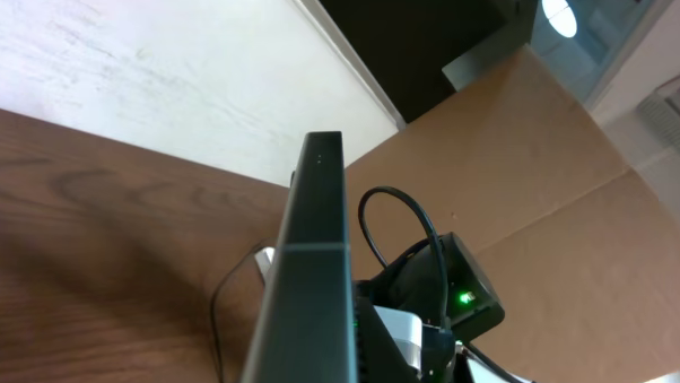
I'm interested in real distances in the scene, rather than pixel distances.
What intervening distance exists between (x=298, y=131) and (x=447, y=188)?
446 mm

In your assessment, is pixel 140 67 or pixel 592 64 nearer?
pixel 140 67

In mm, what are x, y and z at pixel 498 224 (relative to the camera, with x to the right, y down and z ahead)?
(406, 84, 944)

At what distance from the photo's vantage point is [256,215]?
2.795 ft

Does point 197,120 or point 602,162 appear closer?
point 197,120

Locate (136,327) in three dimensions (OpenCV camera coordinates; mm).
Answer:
(-248, 165, 441)

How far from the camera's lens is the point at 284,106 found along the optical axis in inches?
28.50

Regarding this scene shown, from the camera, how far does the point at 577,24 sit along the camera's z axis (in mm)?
2763

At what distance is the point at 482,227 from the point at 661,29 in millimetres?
1668

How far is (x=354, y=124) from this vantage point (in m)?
0.943

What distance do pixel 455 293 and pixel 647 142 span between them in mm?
3653

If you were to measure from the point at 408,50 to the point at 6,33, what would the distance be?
0.757m

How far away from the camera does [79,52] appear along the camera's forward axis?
426 millimetres

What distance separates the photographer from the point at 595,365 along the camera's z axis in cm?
81.1

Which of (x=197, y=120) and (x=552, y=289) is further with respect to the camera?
(x=552, y=289)

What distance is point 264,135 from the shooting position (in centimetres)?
78.3

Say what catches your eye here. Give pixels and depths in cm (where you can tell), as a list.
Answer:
- phone (311, 267)
- table (73, 244): 42.7 cm

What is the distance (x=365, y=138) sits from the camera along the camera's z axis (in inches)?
41.39
